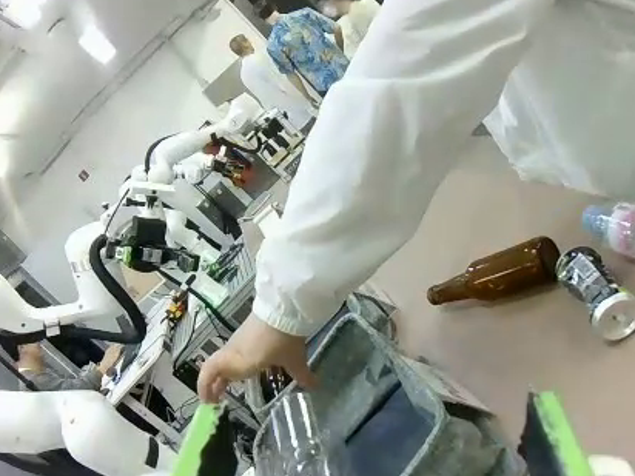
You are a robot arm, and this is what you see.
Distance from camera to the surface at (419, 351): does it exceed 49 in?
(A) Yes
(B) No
(B)

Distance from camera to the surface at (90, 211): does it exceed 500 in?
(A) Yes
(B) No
(B)

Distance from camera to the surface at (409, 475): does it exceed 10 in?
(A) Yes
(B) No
(A)

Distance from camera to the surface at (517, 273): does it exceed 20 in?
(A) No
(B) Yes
(B)

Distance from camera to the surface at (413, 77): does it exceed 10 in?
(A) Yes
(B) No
(A)

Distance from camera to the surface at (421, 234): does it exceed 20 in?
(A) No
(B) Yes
(B)

